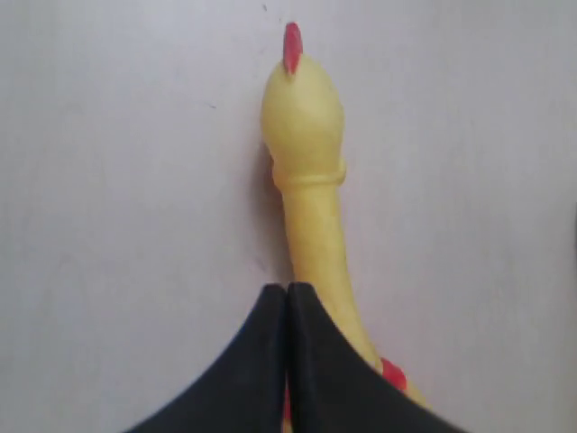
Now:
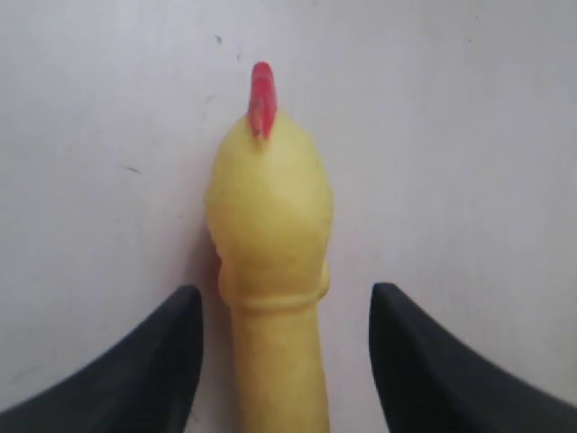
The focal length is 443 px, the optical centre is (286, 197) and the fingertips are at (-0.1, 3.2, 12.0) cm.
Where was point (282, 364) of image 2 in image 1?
[313, 217]
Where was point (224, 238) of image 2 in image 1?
[272, 141]
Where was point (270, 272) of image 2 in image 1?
[301, 160]
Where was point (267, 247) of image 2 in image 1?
[298, 143]
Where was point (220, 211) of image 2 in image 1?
[268, 123]
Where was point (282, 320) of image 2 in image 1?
[312, 191]
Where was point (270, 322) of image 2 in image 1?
[305, 192]
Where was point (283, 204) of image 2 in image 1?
[307, 114]
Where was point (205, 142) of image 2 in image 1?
[257, 84]
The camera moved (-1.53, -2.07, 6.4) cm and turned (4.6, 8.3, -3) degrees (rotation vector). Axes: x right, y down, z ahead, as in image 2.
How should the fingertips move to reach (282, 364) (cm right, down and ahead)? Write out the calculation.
Same point in image 1: (313, 217)
Lens distortion: small
With the camera's turn undone = (313, 217) rotated by (-4.6, -8.3, 3) degrees = (247, 253)
Shift in y = 253 - 364 = -111 px
Pixels from centre = 253 - 197 = 56 px
Depth = (focal length * move down - pixels from centre * move ahead) / shift = (443 * (-2.07) - 56 * 6.4) / (-111) = (-917.01 - 358.4) / (-111) = -1275.41 / (-111) = 11.5 cm
Right of the camera = (x - centre x) * depth / focal length = (282 - 286) * 11.5 / 443 = -0.1 cm
Down from the camera = (y - centre y) * depth / focal length = (364 - 197) * 11.5 / 443 = 4.3 cm
Offset = (right, down, depth) - fingertips = (-0.1, 4.3, 11.5) - (-0.1, 3.2, 12.0) = (0.0, 1.1, -0.5) cm
Is that point where the fingertips would close? yes
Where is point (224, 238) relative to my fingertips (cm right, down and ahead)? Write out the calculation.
Same point in image 1: (272, 141)
Lens distortion: small
With the camera's turn undone = (272, 141) rotated by (-4.6, -8.3, 3) degrees = (209, 174)
Shift in y = 174 - 238 = -64 px
Pixels from centre = 174 - 197 = -23 px
Depth = (focal length * move down - pixels from centre * move ahead) / shift = (443 * (-2.07) - (-23) * 6.4) / (-64) = (-917.01 - (-147.2)) / (-64) = -769.81 / (-64) = 12.0 cm
Right of the camera = (x - centre x) * depth / focal length = (224 - 286) * 12.0 / 443 = -1.7 cm
Down from the camera = (y - centre y) * depth / focal length = (238 - 197) * 12.0 / 443 = 1.1 cm
Offset = (right, down, depth) - fingertips = (-1.7, 1.1, 12.0) - (-0.1, 3.2, 12.0) = (-1.6, -2.1, 0.0) cm
Is that point where the fingertips would close? no
